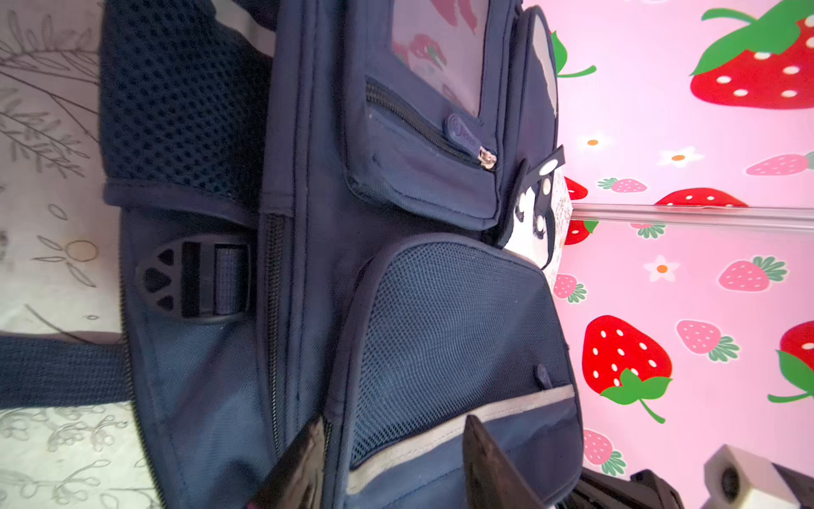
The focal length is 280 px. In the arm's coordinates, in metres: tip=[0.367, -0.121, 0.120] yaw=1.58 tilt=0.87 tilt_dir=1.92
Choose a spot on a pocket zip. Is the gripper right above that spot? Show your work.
Pocket zip: at (462, 147)
Spot straight below the gripper: (360, 409)
Offset right in the image: about 0.093 m
Offset up in the image: about 0.098 m
Image right, in the arm's axes = (cos(yaw), sin(yaw)) = (cos(1.58), sin(1.58)) = (-0.009, 1.000)
Image up, in the arm's axes = (-sin(yaw), cos(yaw)) = (-1.000, -0.009)
Move = offset right * image right + offset up * image up = 0.093 * (-0.009, 1.000) + 0.098 * (-1.000, -0.009) = (-0.099, 0.092) m
New position = tip + move = (0.367, -0.121) + (-0.099, 0.092) = (0.268, -0.029) m
Length of the move = sqrt((-0.099)^2 + 0.092^2) = 0.135 m
Lined up (within 0.02 m)? 0.135 >= 0.02, so no
